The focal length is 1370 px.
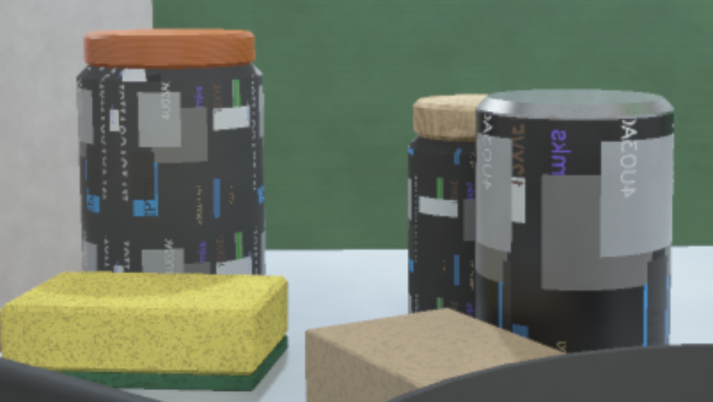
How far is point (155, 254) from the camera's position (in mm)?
623

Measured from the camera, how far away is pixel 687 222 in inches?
40.25

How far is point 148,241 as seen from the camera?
62.2 centimetres

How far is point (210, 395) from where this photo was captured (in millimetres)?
519

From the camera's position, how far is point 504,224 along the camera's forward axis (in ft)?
1.614

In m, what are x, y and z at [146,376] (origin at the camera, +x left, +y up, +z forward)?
(0.078, -0.065, 0.527)

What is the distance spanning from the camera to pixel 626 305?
48.6 cm

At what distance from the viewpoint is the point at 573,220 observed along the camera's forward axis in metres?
0.478

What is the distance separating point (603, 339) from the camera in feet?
1.592

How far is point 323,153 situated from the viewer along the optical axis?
1.021 m
